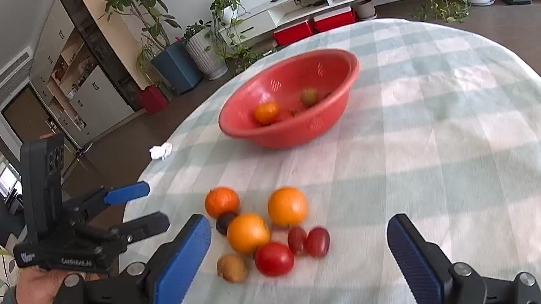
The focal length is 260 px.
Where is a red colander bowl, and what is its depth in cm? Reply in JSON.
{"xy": [330, 72], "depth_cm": 36.0}
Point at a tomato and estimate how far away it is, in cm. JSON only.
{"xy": [275, 260], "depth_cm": 18.7}
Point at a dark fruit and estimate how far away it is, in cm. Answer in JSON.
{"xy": [296, 236], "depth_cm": 20.7}
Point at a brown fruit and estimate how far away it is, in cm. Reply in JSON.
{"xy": [231, 267], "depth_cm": 20.0}
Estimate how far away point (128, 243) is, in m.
0.155
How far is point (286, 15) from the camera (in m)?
2.093
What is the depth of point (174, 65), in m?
2.312
